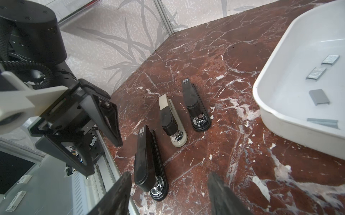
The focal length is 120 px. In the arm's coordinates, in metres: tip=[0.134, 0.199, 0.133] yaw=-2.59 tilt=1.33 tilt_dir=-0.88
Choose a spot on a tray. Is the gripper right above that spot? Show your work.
Tray: at (295, 134)
Where the gripper would land: (212, 208)
Offset right in the picture ≈ 0.125 m
Offset up in the picture ≈ 0.051 m
Picture right, in the arm's axes = (cos(yaw), sin(yaw)) = (cos(-2.59), sin(-2.59)) = (-0.852, -0.524)
Picture up, in the arm's axes = (-sin(yaw), cos(yaw)) = (0.524, -0.852)
Move = offset right × picture right + offset up × picture up = 0.125 × (-0.852, -0.524) + 0.051 × (0.524, -0.852) = (-0.080, -0.109) m
Goal = tip + move = (0.134, 0.199) + (-0.080, -0.109) = (0.054, 0.090) m
Distance to move = √((-0.080)² + (-0.109)²) = 0.135 m
Lined up (within 0.02 m)? 0.135 ≥ 0.02, so no
